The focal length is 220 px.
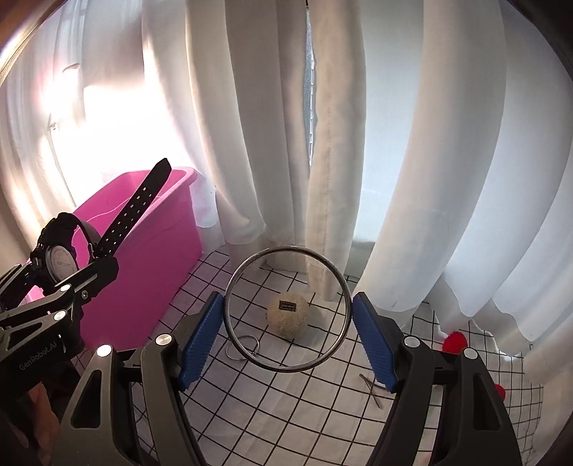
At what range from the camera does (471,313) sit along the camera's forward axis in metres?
0.248

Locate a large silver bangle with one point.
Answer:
(287, 309)

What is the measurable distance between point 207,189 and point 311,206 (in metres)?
0.197

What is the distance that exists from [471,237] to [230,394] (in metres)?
0.415

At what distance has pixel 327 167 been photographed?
0.780ft

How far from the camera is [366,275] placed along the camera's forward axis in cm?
29.3

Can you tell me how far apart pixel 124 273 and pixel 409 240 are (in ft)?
1.141

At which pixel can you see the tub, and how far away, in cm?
[150, 251], 28.5 cm

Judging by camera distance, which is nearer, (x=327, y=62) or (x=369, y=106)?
(x=327, y=62)

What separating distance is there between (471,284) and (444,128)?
24.6 centimetres

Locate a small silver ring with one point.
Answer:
(243, 347)

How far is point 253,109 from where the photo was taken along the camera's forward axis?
242mm

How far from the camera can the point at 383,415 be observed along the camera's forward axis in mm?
222

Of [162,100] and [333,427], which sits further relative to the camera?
[162,100]

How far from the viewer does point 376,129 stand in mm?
241

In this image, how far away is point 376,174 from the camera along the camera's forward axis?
0.918ft

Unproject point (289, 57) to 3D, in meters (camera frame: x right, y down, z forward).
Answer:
(0.002, -0.212, 0.184)

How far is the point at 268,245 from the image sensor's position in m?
0.400

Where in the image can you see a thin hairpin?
(370, 385)

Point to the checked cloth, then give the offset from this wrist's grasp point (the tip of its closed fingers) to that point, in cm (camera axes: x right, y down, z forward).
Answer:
(322, 412), offset (4.7, 19.3, 10.7)

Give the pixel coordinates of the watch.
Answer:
(64,258)

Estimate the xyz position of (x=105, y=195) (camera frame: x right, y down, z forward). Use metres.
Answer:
(-0.397, -0.106, 0.352)

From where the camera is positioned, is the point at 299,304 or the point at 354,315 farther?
the point at 299,304
